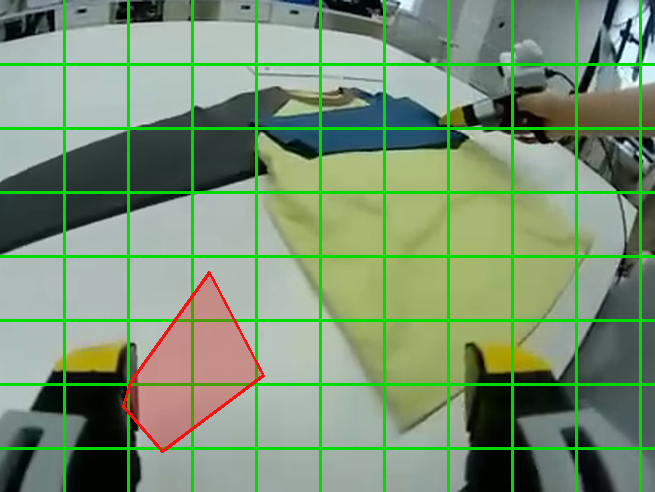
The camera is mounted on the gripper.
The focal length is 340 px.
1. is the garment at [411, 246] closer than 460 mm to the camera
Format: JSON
{"value": true}
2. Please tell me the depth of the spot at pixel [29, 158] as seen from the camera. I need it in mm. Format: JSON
{"value_mm": 228}
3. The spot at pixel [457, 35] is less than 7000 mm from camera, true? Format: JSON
{"value": true}
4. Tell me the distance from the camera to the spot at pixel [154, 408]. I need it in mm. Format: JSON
{"value_mm": 143}
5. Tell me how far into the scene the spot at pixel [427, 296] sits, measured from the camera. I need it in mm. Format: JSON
{"value_mm": 236}
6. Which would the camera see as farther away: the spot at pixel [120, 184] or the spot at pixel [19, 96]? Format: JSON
{"value": "spot at pixel [19, 96]"}
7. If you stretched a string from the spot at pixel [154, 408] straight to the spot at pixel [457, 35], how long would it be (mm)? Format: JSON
{"value_mm": 4473}
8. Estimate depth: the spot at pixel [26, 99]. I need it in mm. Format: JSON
{"value_mm": 303}
